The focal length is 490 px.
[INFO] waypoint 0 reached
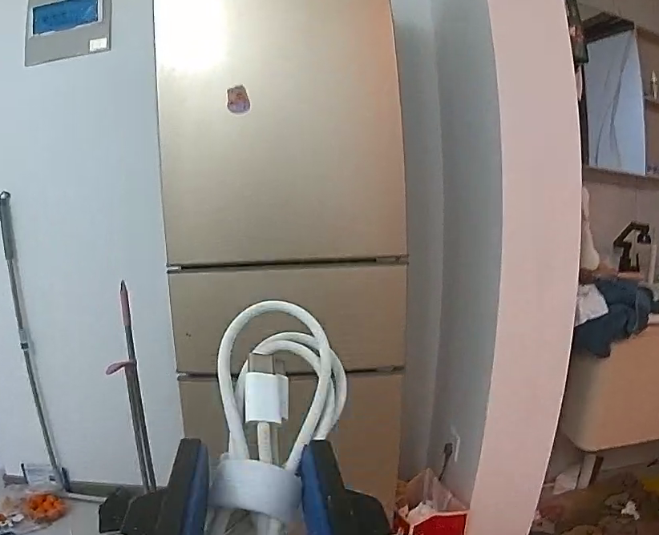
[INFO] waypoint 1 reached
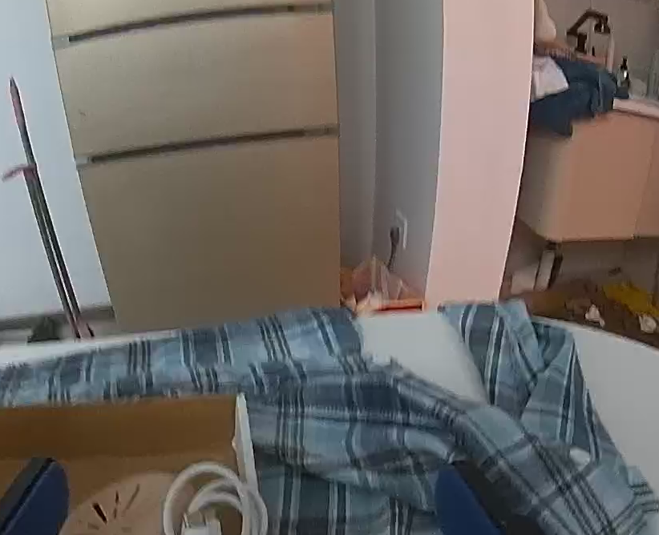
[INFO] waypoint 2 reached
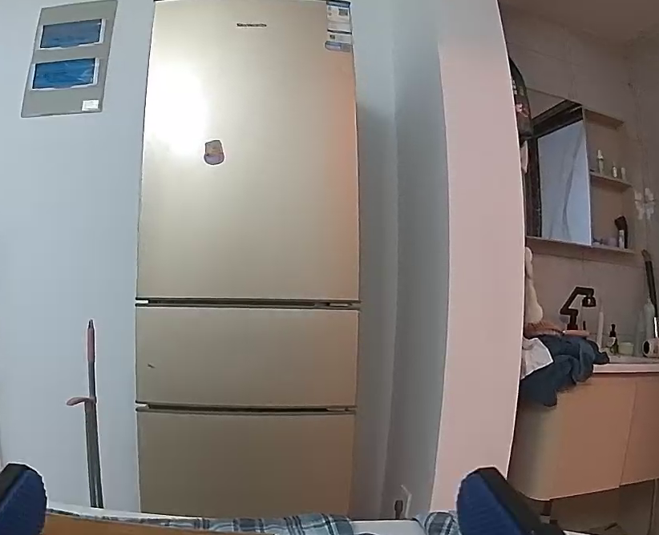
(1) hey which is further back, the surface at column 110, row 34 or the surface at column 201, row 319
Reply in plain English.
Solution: Comparing the surface at column 201, row 319 and the surface at column 110, row 34, the more distant object is the surface at column 110, row 34.
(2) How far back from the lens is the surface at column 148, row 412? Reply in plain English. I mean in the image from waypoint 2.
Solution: Seen from the camera, the surface at column 148, row 412 lies at a depth of 41.5 inches.
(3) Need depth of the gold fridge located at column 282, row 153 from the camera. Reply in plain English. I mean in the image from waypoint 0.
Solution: The gold fridge located at column 282, row 153 is at a depth of 39.9 inches.
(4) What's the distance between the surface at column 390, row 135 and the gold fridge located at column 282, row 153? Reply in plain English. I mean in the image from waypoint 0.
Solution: The real-world distance between the surface at column 390, row 135 and the gold fridge located at column 282, row 153 is approximately 9.2 inches.
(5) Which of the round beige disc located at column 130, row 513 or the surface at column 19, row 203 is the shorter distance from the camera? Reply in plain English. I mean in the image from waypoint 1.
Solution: Between the round beige disc located at column 130, row 513 and the surface at column 19, row 203, the one closer to the camera is the round beige disc located at column 130, row 513.
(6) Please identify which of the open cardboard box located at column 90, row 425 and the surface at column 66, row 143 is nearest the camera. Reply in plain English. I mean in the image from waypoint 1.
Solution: Out of the open cardboard box located at column 90, row 425 and the surface at column 66, row 143, closest to the camera is the open cardboard box located at column 90, row 425.
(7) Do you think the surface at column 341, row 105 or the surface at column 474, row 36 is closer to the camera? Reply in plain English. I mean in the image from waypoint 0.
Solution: Of the surface at column 474, row 36 and the surface at column 341, row 105, the one nearer the lens is the surface at column 341, row 105.
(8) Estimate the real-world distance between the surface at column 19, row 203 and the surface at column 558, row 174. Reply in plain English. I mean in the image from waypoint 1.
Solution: Taking depth into account, the surface at column 19, row 203 and the surface at column 558, row 174 are 62.1 inches apart.
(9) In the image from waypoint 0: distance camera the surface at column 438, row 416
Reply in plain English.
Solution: The depth of the surface at column 438, row 416 is 64.2 inches.
